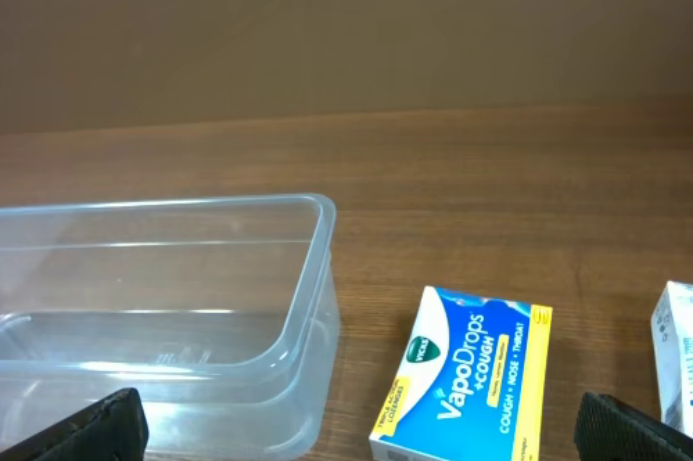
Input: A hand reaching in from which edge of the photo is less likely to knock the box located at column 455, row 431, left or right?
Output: Left.
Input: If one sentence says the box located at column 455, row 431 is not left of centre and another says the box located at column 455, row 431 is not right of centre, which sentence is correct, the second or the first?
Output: The first.
